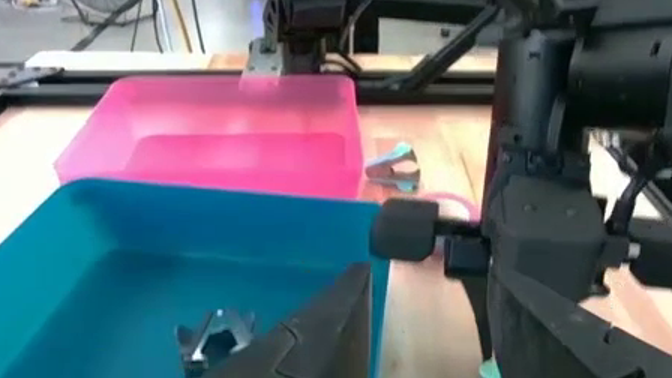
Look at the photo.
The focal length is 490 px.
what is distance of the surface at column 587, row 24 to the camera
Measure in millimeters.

About 222 mm.

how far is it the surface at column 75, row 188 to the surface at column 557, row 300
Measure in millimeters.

About 380 mm.

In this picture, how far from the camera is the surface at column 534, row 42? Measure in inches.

About 9.7 in.

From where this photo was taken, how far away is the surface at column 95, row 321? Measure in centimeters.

About 36.7 cm.

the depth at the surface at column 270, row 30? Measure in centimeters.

About 59.1 cm.

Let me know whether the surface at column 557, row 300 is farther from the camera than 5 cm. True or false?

True.

